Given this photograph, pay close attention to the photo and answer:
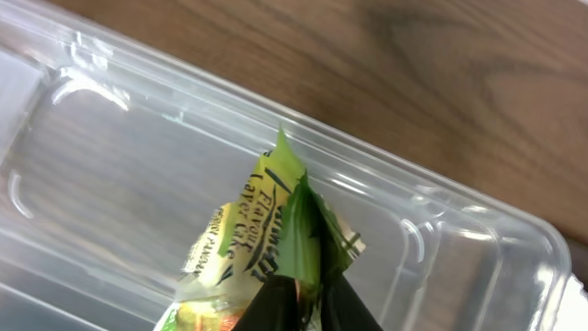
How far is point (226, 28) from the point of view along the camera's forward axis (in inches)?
10.13

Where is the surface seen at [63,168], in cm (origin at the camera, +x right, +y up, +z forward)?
(-16.2, -0.2, 23.5)

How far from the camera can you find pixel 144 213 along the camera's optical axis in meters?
0.23

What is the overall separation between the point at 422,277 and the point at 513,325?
7.5cm

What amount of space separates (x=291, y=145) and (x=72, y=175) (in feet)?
0.51

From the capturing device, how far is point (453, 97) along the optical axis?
0.26m

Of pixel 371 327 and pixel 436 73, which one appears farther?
pixel 436 73

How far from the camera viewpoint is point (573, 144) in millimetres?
253

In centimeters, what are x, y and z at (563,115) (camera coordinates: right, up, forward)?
(21.6, 4.0, 25.6)

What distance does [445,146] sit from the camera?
0.824 feet

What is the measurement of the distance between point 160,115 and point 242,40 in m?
0.08

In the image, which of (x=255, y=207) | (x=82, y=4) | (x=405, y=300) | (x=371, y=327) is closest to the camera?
(x=371, y=327)

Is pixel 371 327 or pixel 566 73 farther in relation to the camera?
pixel 566 73

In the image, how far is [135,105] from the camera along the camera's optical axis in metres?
0.24

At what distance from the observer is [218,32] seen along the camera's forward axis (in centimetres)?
25.7

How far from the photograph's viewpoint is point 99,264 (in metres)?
0.23

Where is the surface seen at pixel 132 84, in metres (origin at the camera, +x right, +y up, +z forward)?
(-0.117, 0.059, 0.243)

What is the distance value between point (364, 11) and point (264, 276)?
0.24 m

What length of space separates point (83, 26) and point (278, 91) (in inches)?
6.10

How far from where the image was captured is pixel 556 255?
0.24 metres

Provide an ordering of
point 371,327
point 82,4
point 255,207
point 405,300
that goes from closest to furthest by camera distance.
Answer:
1. point 371,327
2. point 255,207
3. point 405,300
4. point 82,4
